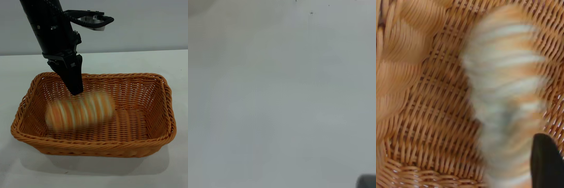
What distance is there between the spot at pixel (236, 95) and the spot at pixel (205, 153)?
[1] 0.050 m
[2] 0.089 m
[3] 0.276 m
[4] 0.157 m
1

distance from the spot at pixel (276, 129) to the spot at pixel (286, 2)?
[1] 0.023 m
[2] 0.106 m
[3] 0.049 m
2

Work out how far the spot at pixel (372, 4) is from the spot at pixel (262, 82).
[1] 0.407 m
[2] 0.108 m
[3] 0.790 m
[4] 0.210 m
2

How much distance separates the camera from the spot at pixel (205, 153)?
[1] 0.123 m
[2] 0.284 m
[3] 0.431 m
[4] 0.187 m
3

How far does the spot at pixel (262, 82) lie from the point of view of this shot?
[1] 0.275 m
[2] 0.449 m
2

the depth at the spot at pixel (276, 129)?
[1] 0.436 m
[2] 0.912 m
1

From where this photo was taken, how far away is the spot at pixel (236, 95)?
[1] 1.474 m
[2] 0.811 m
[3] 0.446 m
3

